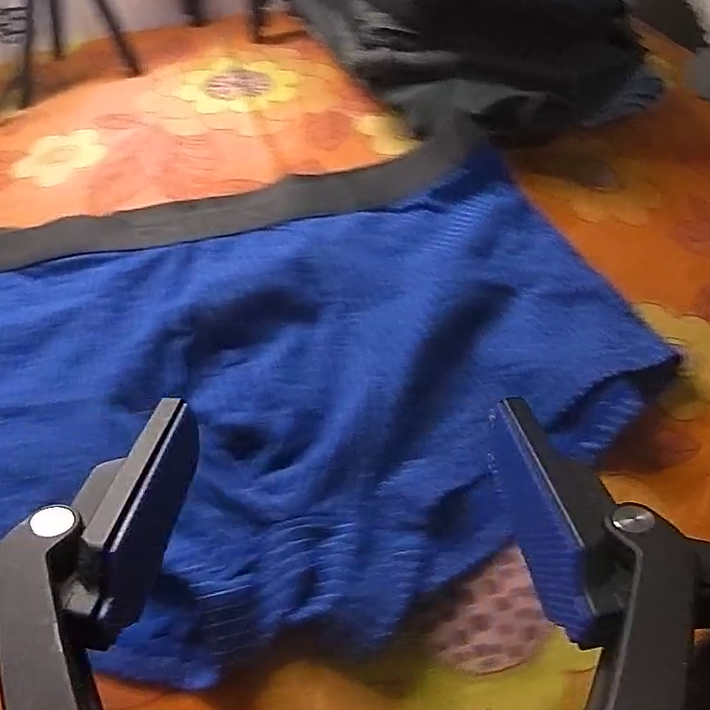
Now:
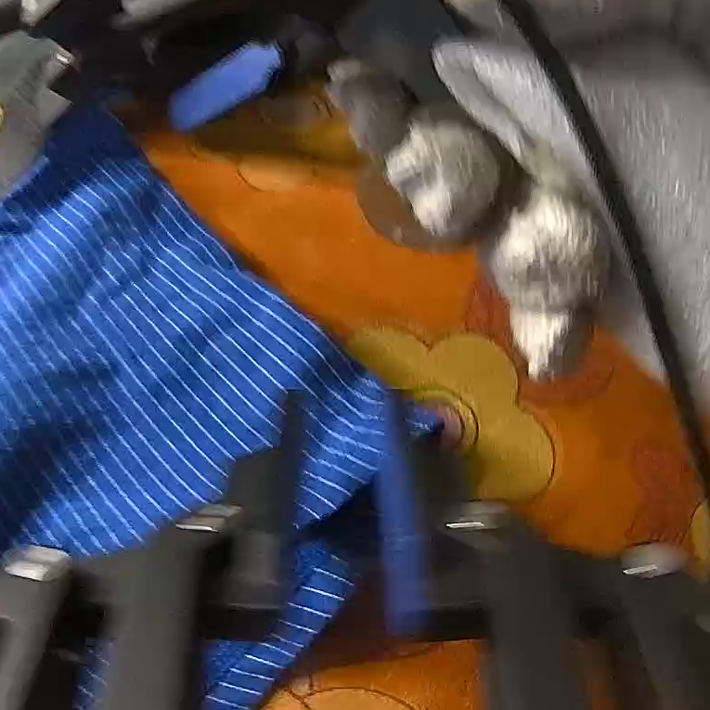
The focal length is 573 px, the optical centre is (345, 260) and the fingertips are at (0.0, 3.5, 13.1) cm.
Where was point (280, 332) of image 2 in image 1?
[603, 292]
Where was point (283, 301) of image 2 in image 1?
[601, 278]
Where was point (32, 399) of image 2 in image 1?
[473, 295]
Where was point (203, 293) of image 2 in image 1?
[562, 263]
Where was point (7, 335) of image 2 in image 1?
[450, 264]
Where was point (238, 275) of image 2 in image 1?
[577, 260]
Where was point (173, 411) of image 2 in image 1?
[555, 312]
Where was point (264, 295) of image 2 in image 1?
[592, 273]
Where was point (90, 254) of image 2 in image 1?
[495, 231]
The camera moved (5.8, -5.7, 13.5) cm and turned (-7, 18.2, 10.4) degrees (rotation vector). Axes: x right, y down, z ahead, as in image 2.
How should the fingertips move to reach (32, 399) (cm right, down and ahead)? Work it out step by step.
Same point in image 1: (473, 295)
Lens distortion: too large to triangulate
Estimated depth ≈ 13.3 cm
Right of the camera ≈ -8.3 cm
Down from the camera ≈ 3.7 cm
Offset = (right, down, depth) - fingertips = (-8.3, 3.7, 13.3) - (0.0, 3.5, 13.1) = (-8.3, 0.2, 0.2) cm
Would the fingertips close on that exact spot? no
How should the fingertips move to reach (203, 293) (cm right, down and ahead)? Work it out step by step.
Same point in image 1: (562, 263)
Lens distortion: too large to triangulate
Estimated depth ≈ 16.9 cm
Right of the camera = (x - centre x) × depth / focal length = (203 - 345) × 16.9 / 573 = -4.2 cm
Down from the camera = (y - centre y) × depth / focal length = (293 - 260) × 16.9 / 573 = 1.0 cm
Offset = (right, down, depth) - fingertips = (-4.2, 1.0, 16.9) - (0.0, 3.5, 13.1) = (-4.2, -2.5, 3.8) cm
Would the fingertips close on that exact spot? no
